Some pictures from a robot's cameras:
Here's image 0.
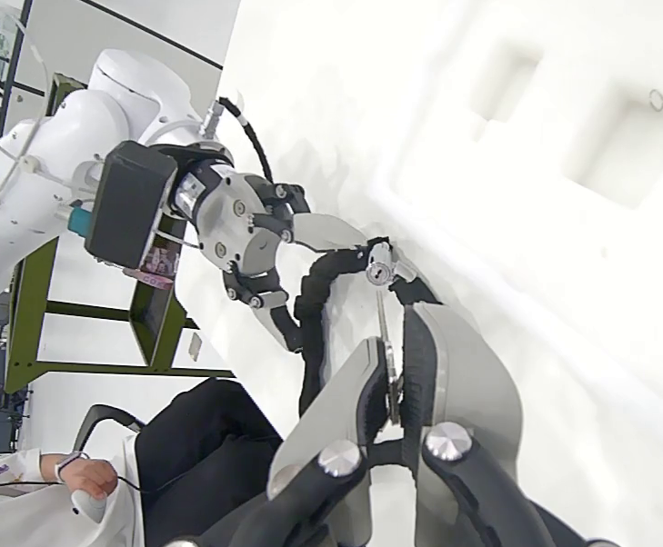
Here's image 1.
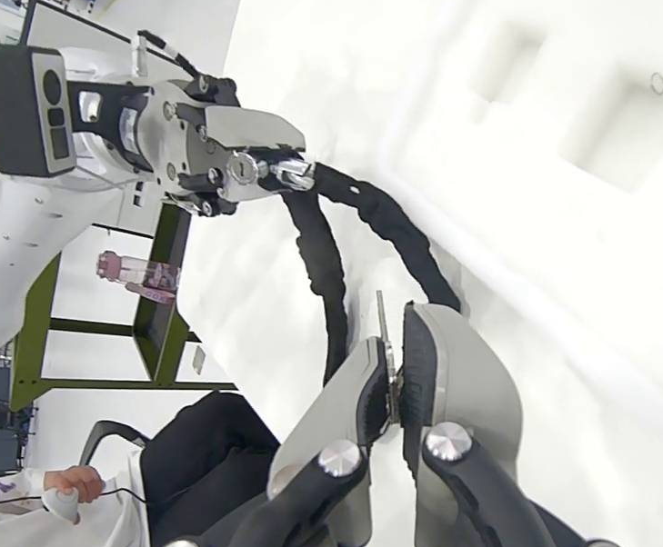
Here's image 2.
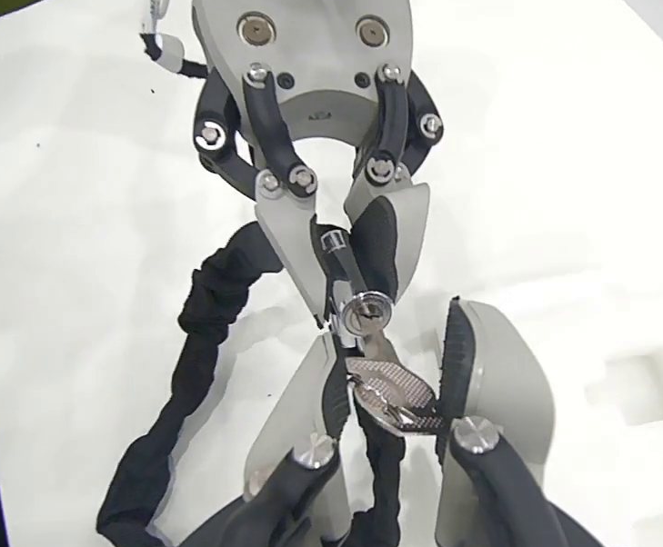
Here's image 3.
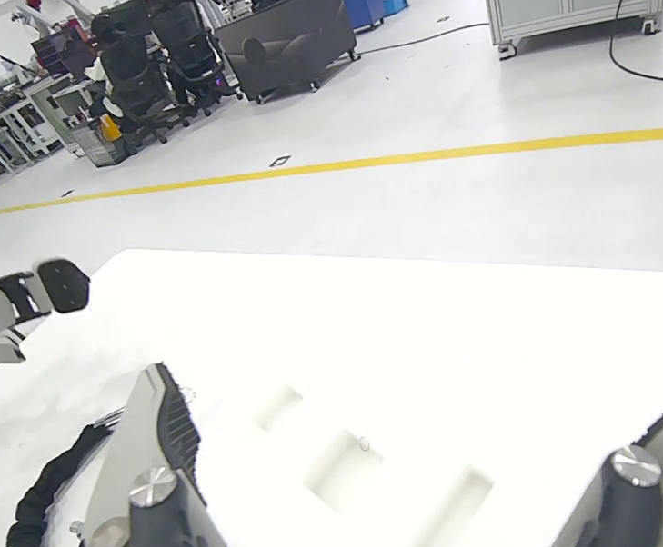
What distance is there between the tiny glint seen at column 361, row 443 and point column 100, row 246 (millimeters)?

3198 millimeters

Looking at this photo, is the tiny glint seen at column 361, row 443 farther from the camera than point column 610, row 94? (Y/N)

N

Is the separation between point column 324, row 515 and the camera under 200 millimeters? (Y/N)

N

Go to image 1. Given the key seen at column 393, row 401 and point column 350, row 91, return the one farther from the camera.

point column 350, row 91

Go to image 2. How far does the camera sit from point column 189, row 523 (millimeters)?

251 millimeters

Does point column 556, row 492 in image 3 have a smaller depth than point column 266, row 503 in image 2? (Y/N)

N

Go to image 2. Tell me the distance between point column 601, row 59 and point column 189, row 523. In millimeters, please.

472 millimeters

